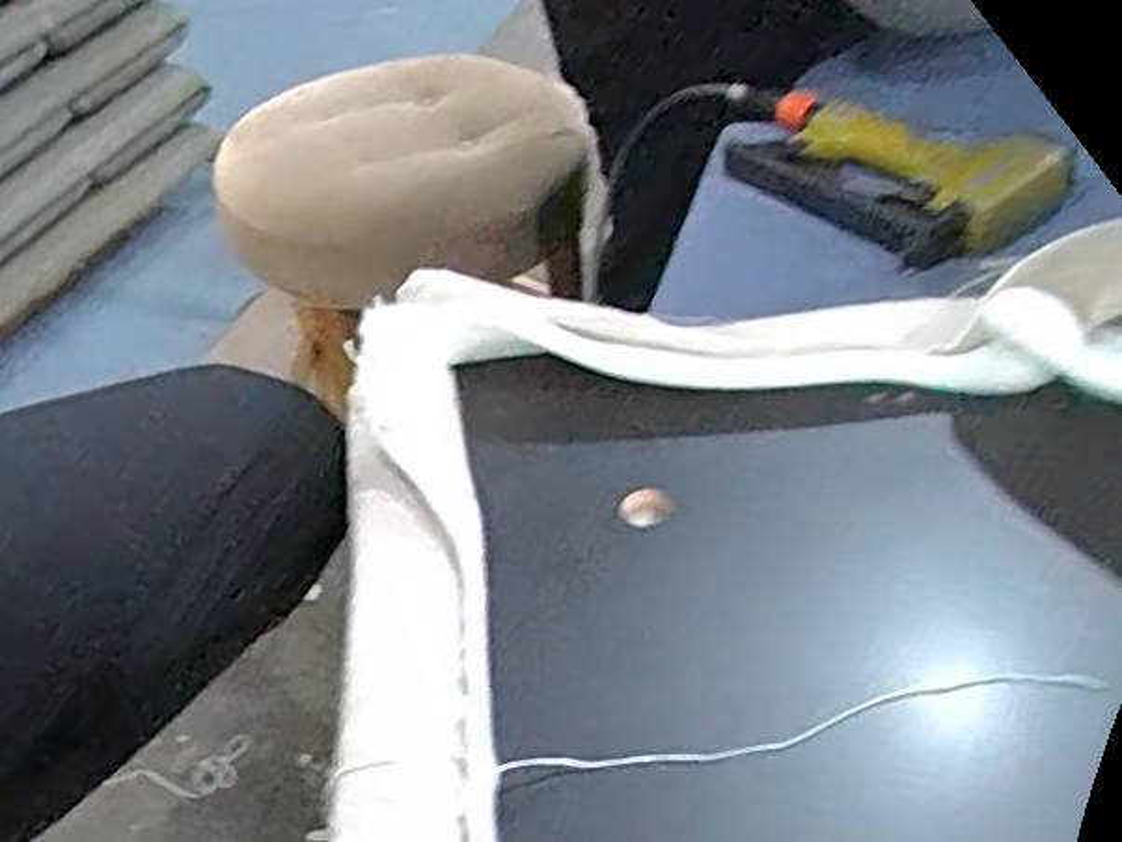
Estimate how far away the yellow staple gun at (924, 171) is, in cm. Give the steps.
Edge pixels: (725, 149), (1054, 211)
True size ≈ 22.0 cm
Size in pixels = sqrt((1054 - 725)^2 + (211 - 149)^2) = 335 px
Focal length ≈ 1060 px
Distance from the camera = focal length * true size / size in pixels = 1060 * 22.0 / 335 = 69.6 cm
